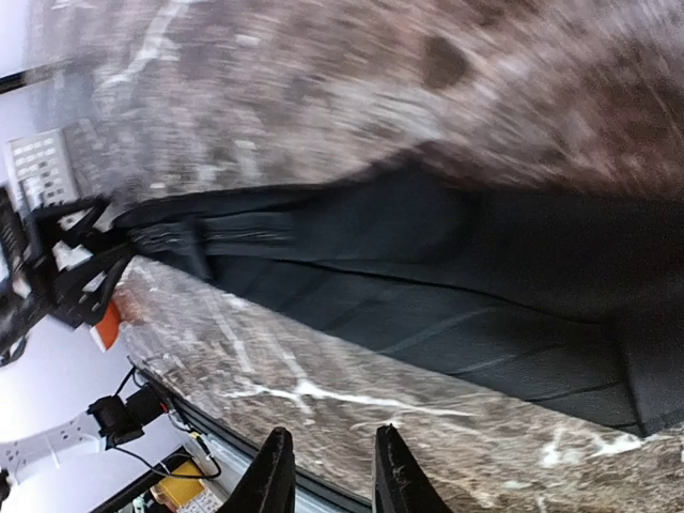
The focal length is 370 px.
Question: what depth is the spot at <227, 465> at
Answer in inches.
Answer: Roughly 20.0 in.

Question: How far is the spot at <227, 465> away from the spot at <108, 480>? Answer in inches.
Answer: Straight line: 17.7 in.

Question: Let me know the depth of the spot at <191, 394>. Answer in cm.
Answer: Estimated at 42.8 cm.

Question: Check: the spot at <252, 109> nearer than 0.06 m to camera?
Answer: no

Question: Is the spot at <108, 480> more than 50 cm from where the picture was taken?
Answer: yes

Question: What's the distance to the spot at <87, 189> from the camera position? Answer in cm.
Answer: Somewhere near 38.8 cm.

